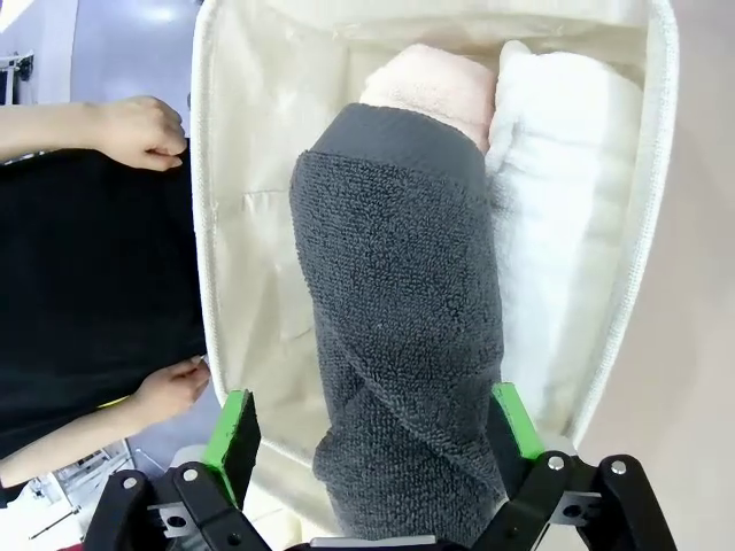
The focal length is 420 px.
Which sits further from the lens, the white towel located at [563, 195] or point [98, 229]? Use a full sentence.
Of the pair point [98, 229] and the white towel located at [563, 195], the one farther out is point [98, 229].

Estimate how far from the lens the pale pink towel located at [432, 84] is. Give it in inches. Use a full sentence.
The camera is separated from the pale pink towel located at [432, 84] by 7.5 inches.

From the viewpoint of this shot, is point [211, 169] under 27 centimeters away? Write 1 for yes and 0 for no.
1

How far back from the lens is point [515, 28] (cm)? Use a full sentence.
The depth of point [515, 28] is 16.7 centimeters.

